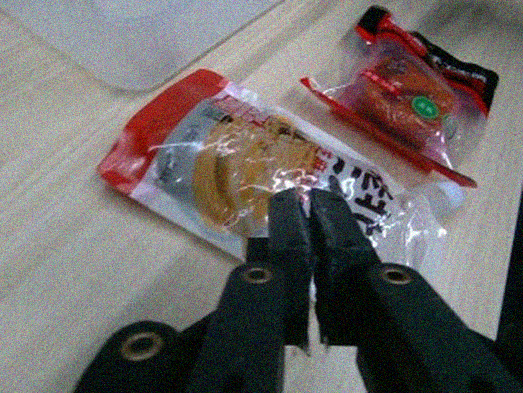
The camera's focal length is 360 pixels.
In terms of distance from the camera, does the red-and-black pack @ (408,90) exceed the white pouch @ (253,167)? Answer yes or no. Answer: Yes
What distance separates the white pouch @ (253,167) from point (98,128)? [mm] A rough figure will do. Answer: 84mm
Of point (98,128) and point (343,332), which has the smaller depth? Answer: Point (343,332)
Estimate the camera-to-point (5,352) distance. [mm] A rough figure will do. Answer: 127mm
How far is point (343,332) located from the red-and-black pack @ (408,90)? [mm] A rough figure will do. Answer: 180mm
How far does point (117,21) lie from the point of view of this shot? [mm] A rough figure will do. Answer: 159mm
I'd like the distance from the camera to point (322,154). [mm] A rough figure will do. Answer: 173mm
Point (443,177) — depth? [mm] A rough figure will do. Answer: 209mm
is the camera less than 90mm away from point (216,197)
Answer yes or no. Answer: No
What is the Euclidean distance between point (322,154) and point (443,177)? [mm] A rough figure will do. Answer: 88mm
